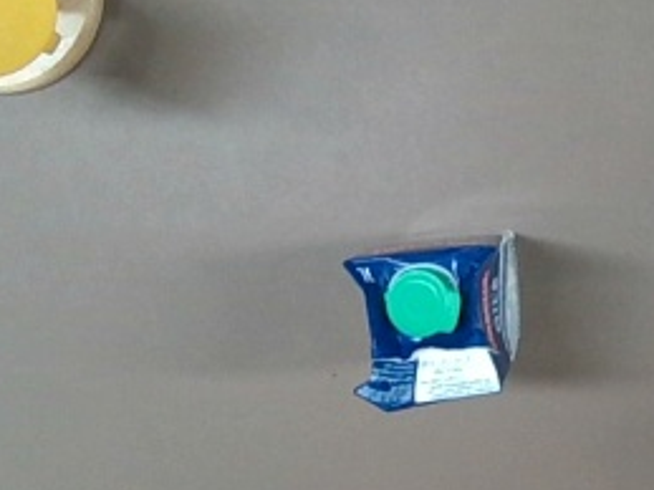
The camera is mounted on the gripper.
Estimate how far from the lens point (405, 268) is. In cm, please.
44.3

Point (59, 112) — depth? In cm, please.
68.9

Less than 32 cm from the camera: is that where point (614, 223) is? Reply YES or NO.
NO.

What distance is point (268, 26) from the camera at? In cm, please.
65.6

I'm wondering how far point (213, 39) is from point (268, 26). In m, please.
0.038

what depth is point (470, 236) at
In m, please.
0.634

